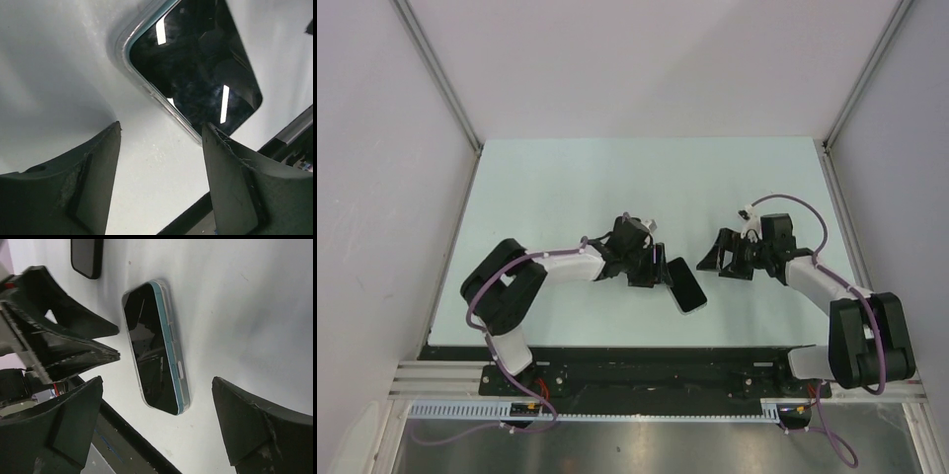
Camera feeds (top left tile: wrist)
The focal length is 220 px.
Operator: Is it a move to the right to line the TCP up with the phone case located at column 128, row 37?
1: Yes 2: No
Robot: 2
Operator: How far away along the pointing direction is the phone case located at column 128, row 37 from the gripper fingertips? A rough figure will do.
Robot: 0.03 meters.
